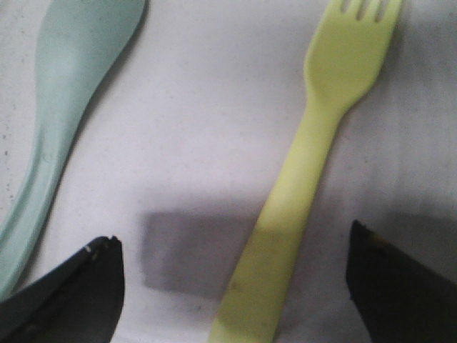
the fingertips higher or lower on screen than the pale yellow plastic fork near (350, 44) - lower
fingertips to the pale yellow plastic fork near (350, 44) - right by 1.6 inches, up by 2.6 inches and forward by 1.3 inches
